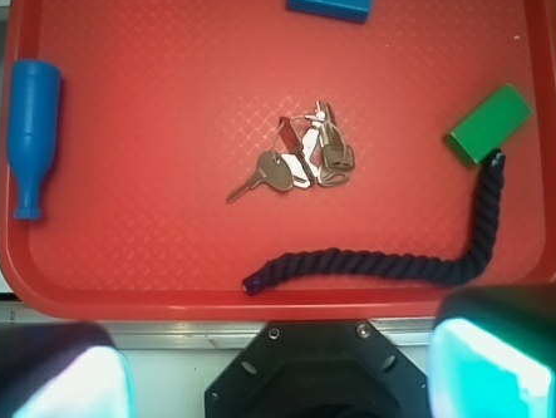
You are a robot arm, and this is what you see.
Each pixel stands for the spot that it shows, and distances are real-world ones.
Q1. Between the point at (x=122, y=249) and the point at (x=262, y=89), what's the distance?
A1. 159mm.

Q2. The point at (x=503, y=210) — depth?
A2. 304mm.

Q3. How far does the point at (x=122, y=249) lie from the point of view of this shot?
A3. 305mm.

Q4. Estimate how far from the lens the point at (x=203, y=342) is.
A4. 306mm.

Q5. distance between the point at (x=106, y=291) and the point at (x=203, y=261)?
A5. 75mm.

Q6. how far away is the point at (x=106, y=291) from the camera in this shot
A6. 302mm.

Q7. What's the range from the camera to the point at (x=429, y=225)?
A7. 304mm.

